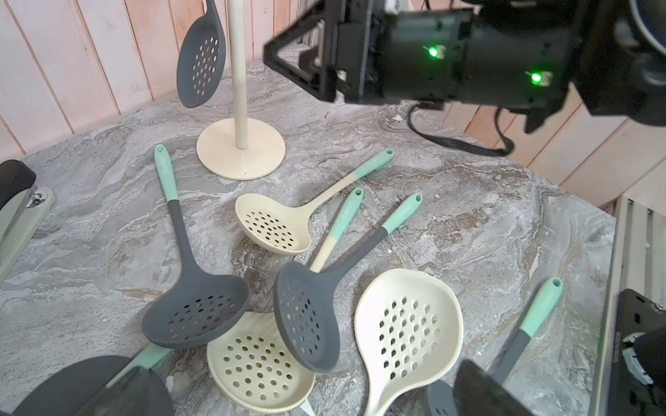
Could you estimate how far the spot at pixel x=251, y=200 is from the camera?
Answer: 0.393m
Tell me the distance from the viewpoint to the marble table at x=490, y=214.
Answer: 0.503m
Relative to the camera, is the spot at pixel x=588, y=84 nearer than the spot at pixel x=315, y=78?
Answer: yep
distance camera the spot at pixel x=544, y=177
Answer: 0.654m
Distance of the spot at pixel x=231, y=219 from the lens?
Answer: 0.396m
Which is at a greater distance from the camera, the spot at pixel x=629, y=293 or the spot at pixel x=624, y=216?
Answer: the spot at pixel x=624, y=216
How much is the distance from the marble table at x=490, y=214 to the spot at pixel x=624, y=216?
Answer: 0.251m
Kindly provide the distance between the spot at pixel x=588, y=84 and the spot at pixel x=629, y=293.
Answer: 0.399m
